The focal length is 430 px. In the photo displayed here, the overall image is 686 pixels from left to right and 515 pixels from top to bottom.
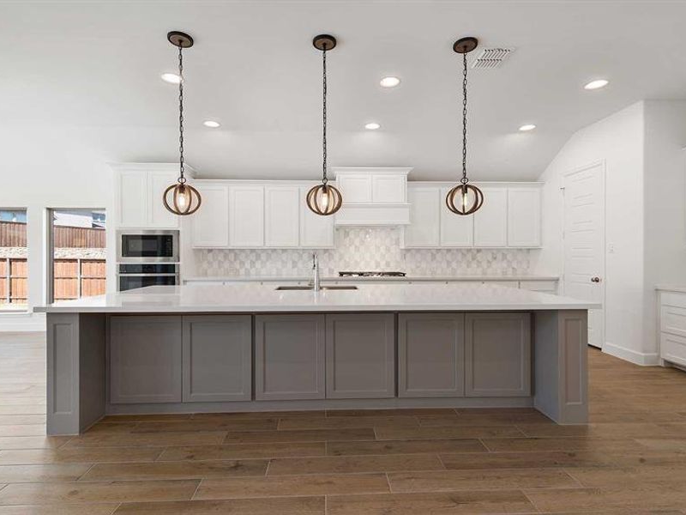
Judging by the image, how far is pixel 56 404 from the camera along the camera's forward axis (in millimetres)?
2920

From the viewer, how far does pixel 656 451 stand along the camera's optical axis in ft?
8.80

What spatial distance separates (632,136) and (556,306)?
123 inches

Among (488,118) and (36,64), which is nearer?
(36,64)

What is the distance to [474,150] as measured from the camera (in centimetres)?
634

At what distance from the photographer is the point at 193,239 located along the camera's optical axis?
6.63m

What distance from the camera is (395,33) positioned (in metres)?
3.29

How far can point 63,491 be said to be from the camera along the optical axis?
221 centimetres

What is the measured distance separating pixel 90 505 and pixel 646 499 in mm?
2729

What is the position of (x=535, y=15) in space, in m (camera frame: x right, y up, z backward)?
(1.35, 1.70, -3.06)

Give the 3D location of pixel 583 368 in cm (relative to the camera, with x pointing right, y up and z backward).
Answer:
(172, -80, -313)

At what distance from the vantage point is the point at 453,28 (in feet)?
10.6

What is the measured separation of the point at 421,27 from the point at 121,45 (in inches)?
92.5

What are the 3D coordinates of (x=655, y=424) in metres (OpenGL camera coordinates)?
(2.22, -1.18, -3.10)

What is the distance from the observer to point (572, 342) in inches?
123

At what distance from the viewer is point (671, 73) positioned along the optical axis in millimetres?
4021

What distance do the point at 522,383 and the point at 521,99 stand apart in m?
3.03

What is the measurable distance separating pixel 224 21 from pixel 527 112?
3657 mm

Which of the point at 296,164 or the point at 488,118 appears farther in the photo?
the point at 296,164

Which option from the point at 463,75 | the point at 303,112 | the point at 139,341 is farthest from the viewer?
the point at 303,112

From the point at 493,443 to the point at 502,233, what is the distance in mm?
4683

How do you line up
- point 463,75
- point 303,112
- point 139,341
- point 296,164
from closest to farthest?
point 139,341 → point 463,75 → point 303,112 → point 296,164
